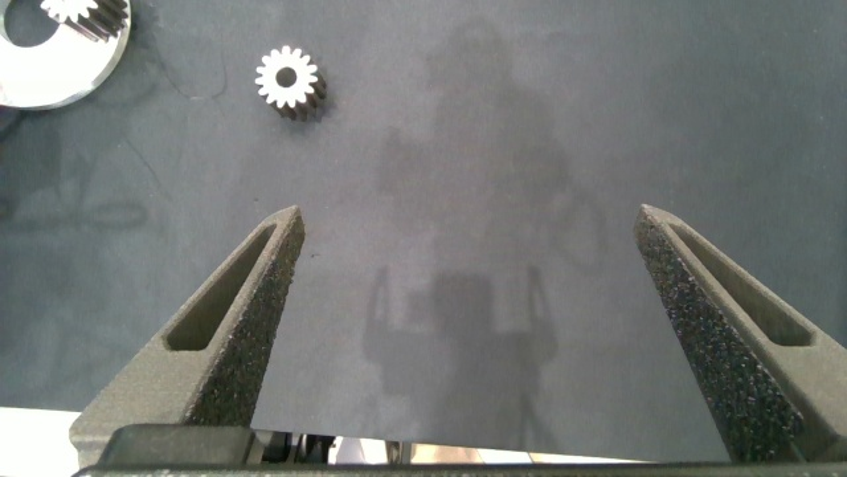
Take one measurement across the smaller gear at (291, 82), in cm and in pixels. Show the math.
Physical size ≈ 3.9 cm
Opposite edges: (270, 105), (311, 63)
Size in the image = sqrt((311 - 270)^2 + (105 - 63)^2) = 59 px
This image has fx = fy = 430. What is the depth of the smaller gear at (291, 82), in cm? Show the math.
Distance = focal length * physical size / size in the image = 430 * 3.9 / 59 = 28.4 cm
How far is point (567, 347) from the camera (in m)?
0.30
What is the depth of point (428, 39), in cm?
31.3
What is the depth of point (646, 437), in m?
0.29
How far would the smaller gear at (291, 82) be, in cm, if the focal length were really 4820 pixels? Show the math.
Distance = focal length * physical size / size in the image = 4820 * 3.9 / 59 = 318.6 cm
